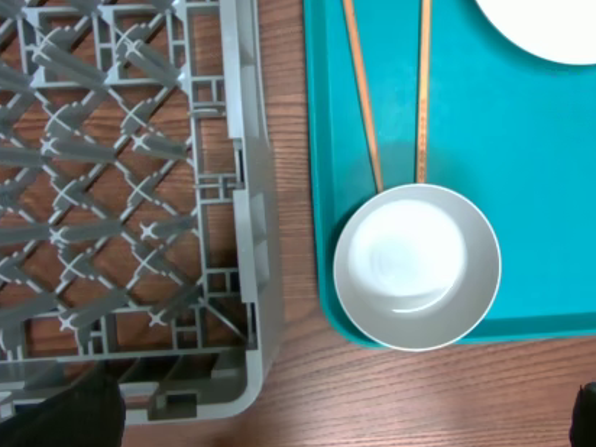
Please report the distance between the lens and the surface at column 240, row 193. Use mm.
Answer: The surface at column 240, row 193 sits about 276mm away.
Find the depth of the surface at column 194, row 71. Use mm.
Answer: 363mm.
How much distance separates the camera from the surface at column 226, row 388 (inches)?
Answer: About 12.0in from the camera.
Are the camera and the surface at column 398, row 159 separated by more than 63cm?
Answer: Nope.
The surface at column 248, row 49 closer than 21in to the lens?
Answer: Yep.
